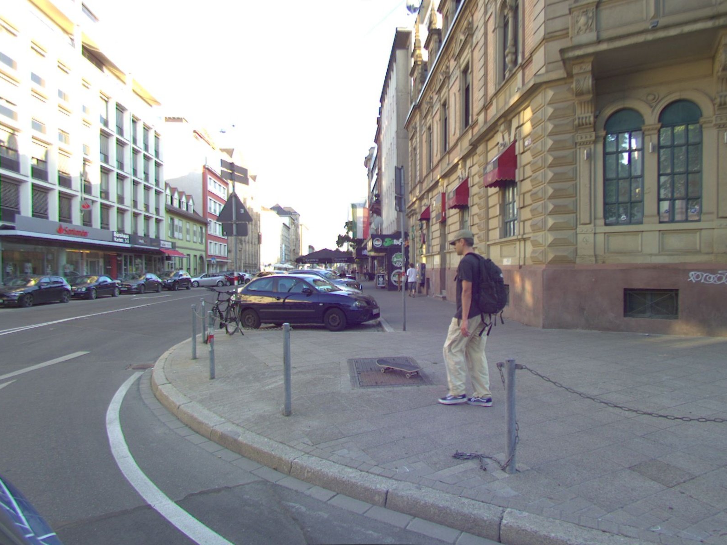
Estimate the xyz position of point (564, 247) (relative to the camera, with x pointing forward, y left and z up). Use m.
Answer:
(9.22, -4.11, 0.49)

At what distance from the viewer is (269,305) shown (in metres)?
11.6

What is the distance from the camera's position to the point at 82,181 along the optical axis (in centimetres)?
3316

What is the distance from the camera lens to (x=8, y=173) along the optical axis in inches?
1024

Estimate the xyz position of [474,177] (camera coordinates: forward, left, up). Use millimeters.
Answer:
(14864, -3649, 3039)

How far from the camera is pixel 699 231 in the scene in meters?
8.11

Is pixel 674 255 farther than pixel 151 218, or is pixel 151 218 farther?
pixel 151 218

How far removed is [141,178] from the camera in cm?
4350

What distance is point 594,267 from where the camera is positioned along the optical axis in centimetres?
888

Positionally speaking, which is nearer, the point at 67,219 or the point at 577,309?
the point at 577,309

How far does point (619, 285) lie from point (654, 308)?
759mm

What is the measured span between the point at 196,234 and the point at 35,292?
39.7m

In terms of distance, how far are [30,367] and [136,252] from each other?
3778 centimetres

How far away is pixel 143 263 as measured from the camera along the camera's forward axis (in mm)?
43723

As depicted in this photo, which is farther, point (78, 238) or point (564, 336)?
point (78, 238)

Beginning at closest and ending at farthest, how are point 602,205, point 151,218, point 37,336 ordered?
point 602,205 → point 37,336 → point 151,218

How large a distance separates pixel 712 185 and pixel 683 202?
52 cm

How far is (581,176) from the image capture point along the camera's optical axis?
902cm

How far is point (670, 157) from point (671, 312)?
2841 mm

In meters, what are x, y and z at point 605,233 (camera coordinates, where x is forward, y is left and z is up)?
(8.87, -4.77, 0.74)

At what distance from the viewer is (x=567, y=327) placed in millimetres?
9092

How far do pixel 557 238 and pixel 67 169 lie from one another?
114 ft

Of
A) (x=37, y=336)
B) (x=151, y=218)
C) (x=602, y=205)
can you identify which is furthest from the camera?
(x=151, y=218)
